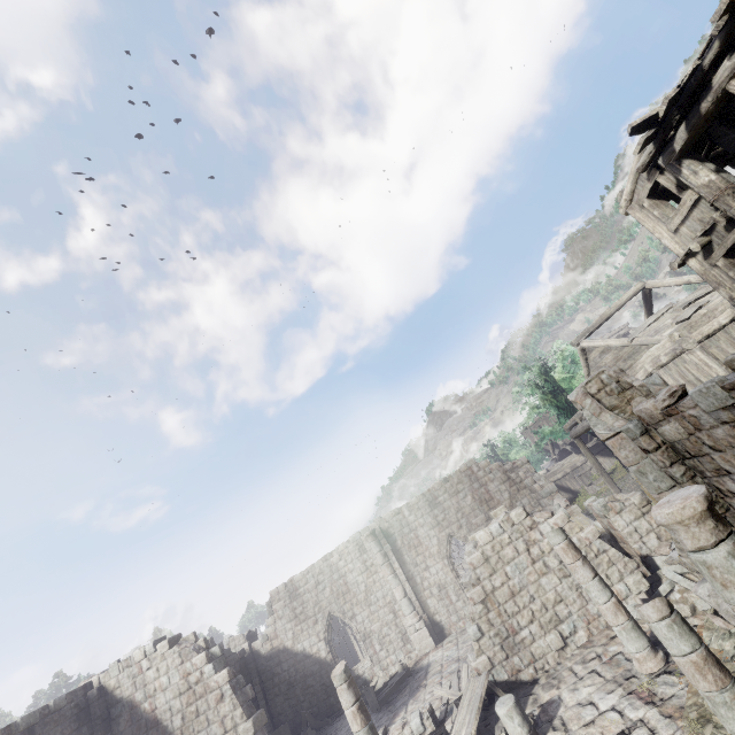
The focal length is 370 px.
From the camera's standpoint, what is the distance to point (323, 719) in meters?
18.9

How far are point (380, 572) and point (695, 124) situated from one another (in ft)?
75.2

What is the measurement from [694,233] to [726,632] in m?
10.5

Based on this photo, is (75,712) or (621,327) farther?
(621,327)

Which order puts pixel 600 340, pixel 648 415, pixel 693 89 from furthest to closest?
pixel 600 340 → pixel 693 89 → pixel 648 415

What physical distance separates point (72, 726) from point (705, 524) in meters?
19.0

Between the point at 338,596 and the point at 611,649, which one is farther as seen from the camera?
the point at 338,596

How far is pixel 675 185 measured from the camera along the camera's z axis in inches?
426

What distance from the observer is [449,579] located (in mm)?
20719

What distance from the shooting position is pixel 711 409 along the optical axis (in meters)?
5.92

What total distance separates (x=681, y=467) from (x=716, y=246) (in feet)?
25.0

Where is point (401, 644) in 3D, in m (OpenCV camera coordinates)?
(1.86, 15.20, 20.14)

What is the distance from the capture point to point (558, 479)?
33844mm

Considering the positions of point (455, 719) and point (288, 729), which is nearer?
point (455, 719)

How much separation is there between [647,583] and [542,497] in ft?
26.5

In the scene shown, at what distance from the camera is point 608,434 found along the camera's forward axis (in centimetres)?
820

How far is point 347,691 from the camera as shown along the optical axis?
9578 millimetres

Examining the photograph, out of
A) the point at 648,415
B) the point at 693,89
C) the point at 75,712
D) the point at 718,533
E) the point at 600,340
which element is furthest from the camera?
the point at 600,340

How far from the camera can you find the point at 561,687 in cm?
991

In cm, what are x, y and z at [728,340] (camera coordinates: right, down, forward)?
(1380, -103, 1404)

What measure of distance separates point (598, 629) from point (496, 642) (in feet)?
10.1

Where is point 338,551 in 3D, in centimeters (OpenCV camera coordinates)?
(-178, 1123, 2239)

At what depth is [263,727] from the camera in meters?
12.5
